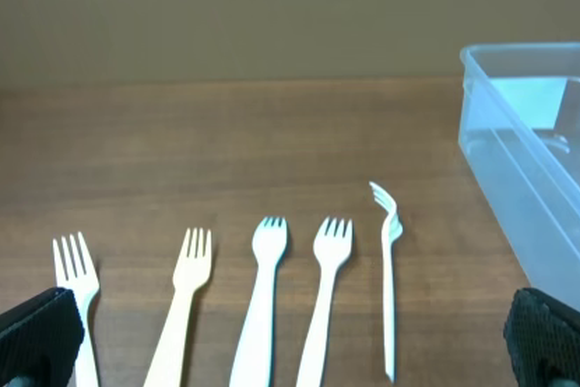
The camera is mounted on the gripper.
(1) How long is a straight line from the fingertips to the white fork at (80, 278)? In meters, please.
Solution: 0.285
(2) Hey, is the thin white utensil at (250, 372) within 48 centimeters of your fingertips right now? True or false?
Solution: true
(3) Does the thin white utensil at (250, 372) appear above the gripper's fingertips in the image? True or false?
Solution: false
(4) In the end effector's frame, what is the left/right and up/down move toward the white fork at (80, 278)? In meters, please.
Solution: left by 0.156, down by 0.156
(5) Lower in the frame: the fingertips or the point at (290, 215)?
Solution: the fingertips
